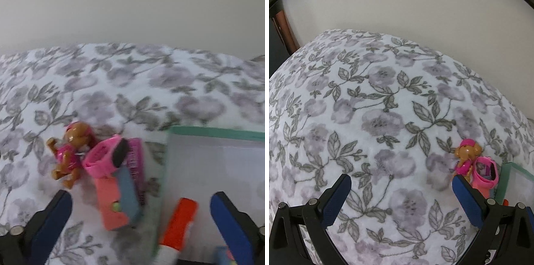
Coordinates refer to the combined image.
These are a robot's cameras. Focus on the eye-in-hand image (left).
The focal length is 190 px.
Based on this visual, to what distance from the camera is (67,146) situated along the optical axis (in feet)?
0.665

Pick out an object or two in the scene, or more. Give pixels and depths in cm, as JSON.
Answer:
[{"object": "pink watch", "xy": [106, 159], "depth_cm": 17.1}, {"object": "toy dog", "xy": [68, 156], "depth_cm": 19.6}, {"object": "toy skateboard", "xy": [118, 202], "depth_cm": 17.0}]

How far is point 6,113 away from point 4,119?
15mm

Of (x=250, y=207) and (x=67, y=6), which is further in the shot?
(x=67, y=6)

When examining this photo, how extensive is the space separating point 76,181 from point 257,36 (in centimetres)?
41.5

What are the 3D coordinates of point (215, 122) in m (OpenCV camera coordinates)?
(0.110, -0.014, 0.229)

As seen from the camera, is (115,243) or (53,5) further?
(53,5)

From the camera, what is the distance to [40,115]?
0.293 metres

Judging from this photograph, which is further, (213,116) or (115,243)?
(213,116)

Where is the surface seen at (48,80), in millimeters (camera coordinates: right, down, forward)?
(-176, -110, 349)

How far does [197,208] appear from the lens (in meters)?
0.172

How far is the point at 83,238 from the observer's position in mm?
173

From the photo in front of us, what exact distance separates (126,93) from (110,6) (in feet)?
0.756

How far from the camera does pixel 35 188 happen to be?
8.48 inches

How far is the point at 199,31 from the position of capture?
0.326m

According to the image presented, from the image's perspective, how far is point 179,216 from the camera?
0.487 ft

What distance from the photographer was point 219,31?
12.10 inches

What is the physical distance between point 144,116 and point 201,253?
7.20 inches
